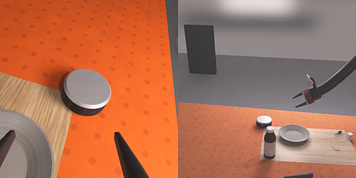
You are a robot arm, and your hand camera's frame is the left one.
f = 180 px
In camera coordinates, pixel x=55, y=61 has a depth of 37.0 cm.
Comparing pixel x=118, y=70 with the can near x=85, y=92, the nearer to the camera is the can near x=85, y=92.
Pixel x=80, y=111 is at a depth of 29.6 cm.
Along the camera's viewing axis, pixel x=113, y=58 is 42.8 cm out.
